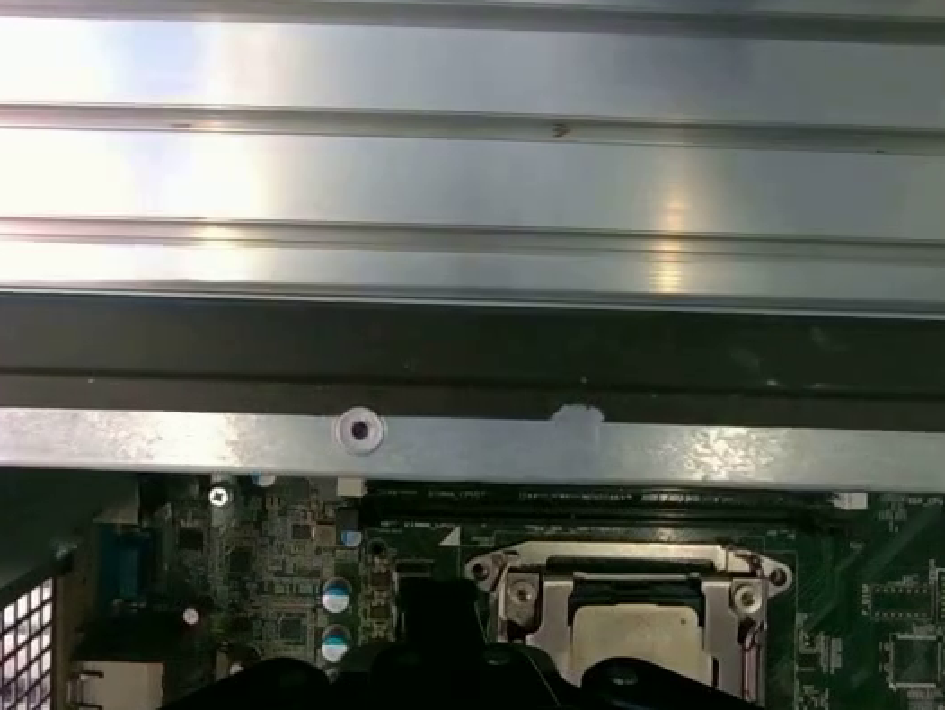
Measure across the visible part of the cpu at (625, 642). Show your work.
Real size ≈ 4.0 cm
Edges: (570, 642), (701, 642)
Size in the image = 701 - 570 = 131 px
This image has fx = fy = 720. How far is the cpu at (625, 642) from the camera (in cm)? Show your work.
Distance from the camera = focal length · real size / size in the image = 720 · 4.0 / 131 = 22.0 cm
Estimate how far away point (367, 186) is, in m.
0.254
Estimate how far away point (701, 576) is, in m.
0.218
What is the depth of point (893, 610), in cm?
22.3
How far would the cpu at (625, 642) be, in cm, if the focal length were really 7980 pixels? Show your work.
Distance from the camera = focal length · real size / size in the image = 7980 · 4.0 / 131 = 243.7 cm
